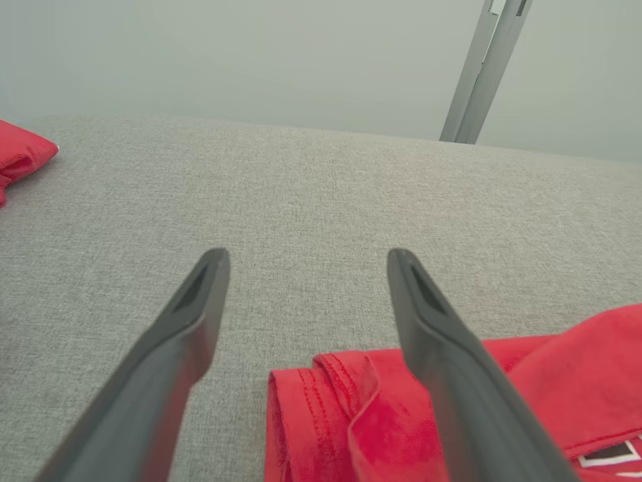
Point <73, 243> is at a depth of 23.2 centimeters.
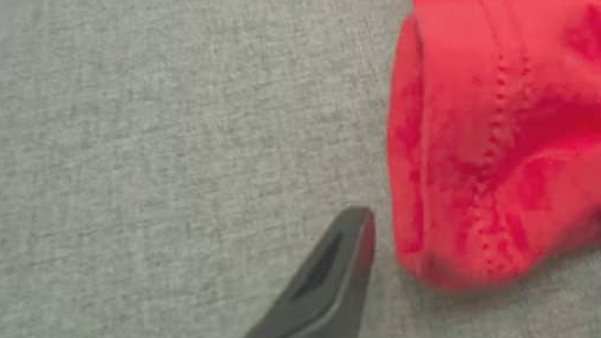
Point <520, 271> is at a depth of 9.8 centimeters.
